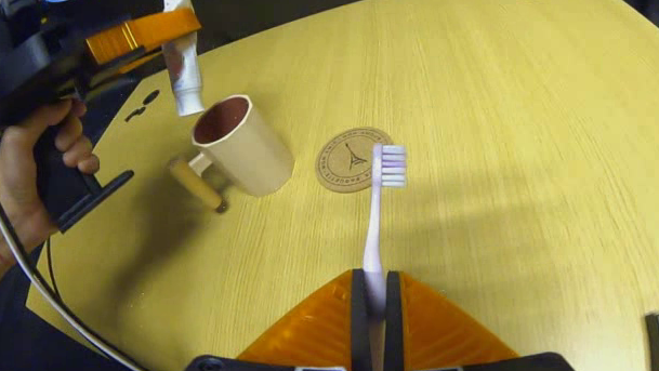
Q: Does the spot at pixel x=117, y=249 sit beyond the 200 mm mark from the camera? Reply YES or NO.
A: YES
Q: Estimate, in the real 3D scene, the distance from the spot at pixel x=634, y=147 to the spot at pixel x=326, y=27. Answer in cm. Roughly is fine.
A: roughly 54 cm
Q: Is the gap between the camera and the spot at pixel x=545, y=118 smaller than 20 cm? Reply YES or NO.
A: NO
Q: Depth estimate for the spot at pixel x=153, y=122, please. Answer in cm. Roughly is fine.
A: The depth is 65 cm.
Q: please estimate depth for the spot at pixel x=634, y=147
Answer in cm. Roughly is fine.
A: Depth: 22 cm.
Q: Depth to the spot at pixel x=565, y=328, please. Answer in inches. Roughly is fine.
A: It's roughly 7 in from the lens.
